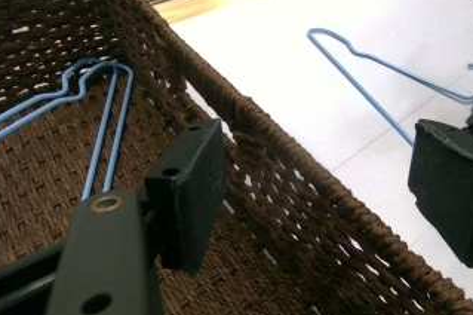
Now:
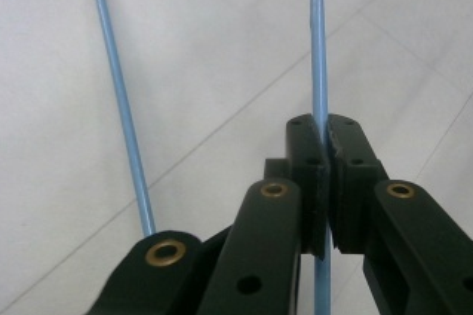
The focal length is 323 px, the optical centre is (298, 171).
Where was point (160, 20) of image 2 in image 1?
[356, 84]
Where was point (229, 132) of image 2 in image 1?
[394, 131]
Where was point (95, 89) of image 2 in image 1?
[333, 110]
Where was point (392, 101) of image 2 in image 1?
out of view
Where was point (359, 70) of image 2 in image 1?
[457, 110]
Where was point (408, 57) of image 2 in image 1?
out of view
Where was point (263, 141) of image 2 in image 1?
[410, 136]
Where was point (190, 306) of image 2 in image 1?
on the gripper
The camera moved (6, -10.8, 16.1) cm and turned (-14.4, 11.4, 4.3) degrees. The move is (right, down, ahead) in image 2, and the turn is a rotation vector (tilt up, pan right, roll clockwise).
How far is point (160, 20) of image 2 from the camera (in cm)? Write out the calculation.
Match in image 1: (356, 84)
Lens distortion: small
Without the rotation = (356, 84) rotated by (14.4, -11.4, -4.3) degrees = (283, -12)
Parallax in x = 283 - 160 = 123 px
Pixels from centre = 283 - 298 = -15 px
Depth = (focal length · move right - pixels from centre · move ahead) / parallax = (323 · 6 - (-15) · 16.1) / 123 = (1938 - (-241.5)) / 123 = 2179.5 / 123 = 17.7 cm
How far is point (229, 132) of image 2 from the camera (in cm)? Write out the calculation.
Match in image 1: (394, 131)
Lens distortion: small
Without the rotation = (394, 131) rotated by (14.4, -11.4, -4.3) degrees = (324, 42)
Parallax in x = 324 - 229 = 95 px
Pixels from centre = 324 - 298 = 26 px
Depth = (focal length · move right - pixels from centre · move ahead) / parallax = (323 · 6 - 26 · 16.1) / 95 = (1938 - 418.6) / 95 = 1519.4 / 95 = 16.0 cm
